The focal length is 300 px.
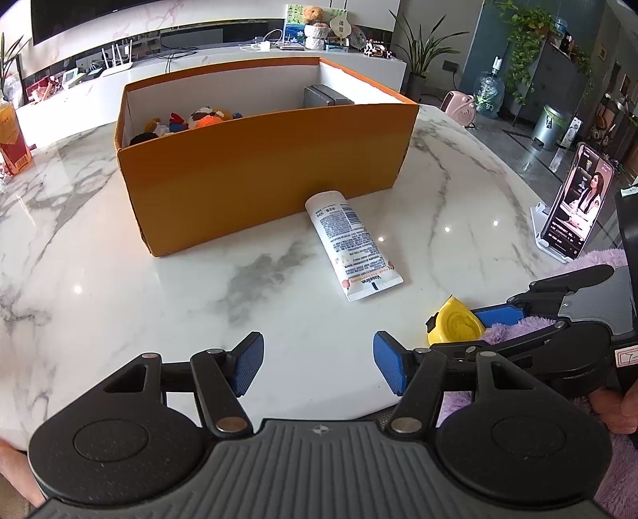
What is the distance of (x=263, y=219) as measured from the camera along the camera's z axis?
28.5cm

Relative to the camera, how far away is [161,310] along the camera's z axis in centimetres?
21.5

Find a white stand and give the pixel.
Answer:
(539, 223)

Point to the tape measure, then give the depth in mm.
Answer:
(455, 323), 215 mm

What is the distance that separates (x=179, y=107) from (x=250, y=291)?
0.284m

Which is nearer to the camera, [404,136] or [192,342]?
[192,342]

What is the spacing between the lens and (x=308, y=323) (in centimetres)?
22.7

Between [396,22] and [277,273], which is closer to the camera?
[277,273]

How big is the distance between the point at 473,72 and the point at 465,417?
276.7cm

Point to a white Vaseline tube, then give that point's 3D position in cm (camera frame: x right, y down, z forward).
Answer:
(351, 244), at (2.7, -2.0, 26.1)

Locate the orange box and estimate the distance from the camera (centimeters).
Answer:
[259,176], 24.4 centimeters

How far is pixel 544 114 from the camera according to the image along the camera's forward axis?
1737mm

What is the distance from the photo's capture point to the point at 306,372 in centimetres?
20.2

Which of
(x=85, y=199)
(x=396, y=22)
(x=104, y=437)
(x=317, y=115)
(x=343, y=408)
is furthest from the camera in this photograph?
(x=396, y=22)

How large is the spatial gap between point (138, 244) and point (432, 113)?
25.86 inches

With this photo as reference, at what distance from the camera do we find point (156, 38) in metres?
1.153

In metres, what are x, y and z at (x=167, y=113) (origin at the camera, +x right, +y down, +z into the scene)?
(-0.207, -0.205, 0.322)

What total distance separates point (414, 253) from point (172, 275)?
232mm

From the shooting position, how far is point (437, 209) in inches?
13.59

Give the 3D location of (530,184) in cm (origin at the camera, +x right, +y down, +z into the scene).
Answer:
(122.1, -47.9, 136.2)

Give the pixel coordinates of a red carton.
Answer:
[12, 144]

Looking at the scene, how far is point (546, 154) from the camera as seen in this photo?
1.825 metres
